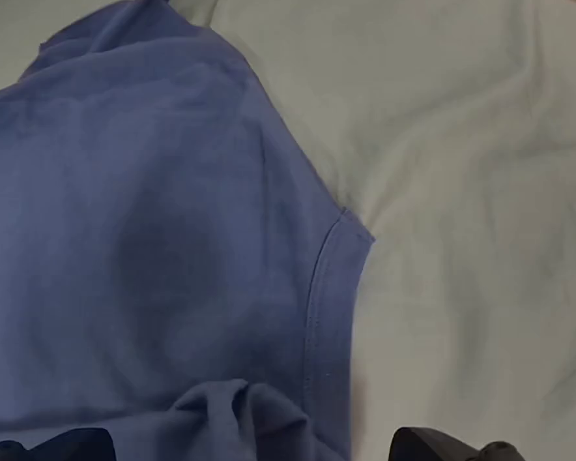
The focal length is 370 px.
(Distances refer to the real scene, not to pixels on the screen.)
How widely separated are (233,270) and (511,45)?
0.272 m

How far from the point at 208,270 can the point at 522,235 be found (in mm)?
154

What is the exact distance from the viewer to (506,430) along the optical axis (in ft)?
0.399

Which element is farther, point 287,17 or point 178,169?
point 287,17

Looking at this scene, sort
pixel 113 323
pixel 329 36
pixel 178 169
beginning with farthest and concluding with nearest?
pixel 329 36, pixel 178 169, pixel 113 323

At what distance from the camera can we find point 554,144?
190mm

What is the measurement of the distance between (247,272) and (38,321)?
0.110m

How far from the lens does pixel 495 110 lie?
202 mm

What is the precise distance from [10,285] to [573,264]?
11.69 inches

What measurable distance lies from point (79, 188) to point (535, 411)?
0.249 metres

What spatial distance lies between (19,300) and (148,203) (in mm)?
88

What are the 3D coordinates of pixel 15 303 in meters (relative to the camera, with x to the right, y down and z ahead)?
(-0.144, 0.035, 0.157)

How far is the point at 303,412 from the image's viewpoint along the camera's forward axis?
0.141 metres

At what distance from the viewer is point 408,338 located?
14.3 centimetres

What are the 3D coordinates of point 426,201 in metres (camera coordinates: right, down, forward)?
(0.067, -0.015, 0.173)

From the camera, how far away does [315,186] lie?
7.06 inches

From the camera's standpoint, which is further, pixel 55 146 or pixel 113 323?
pixel 55 146

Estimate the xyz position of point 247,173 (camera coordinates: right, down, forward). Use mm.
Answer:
(-20, -29, 183)

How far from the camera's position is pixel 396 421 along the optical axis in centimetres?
12.8

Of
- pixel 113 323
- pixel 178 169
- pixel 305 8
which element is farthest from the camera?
pixel 305 8

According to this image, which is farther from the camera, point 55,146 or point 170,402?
point 55,146

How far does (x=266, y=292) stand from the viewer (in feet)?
0.519

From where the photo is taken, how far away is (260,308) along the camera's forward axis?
155mm
